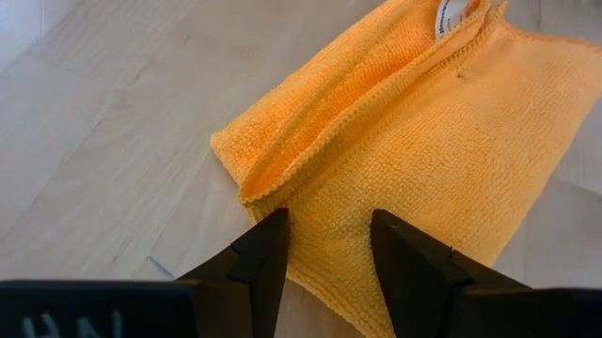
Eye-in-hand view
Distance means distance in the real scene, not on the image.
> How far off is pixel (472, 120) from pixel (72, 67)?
Estimated: 7.1 inches.
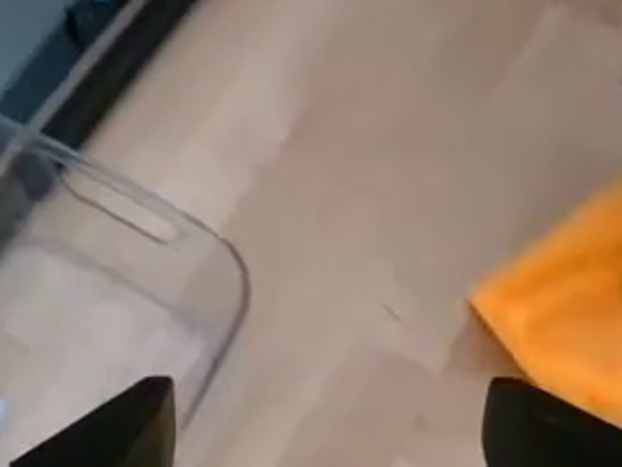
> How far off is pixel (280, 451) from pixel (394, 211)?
Estimated: 5.9 inches.
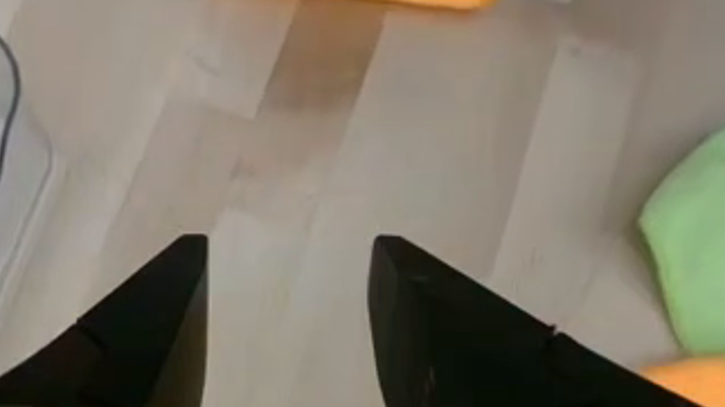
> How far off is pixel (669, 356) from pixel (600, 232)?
Estimated: 2.7 inches.
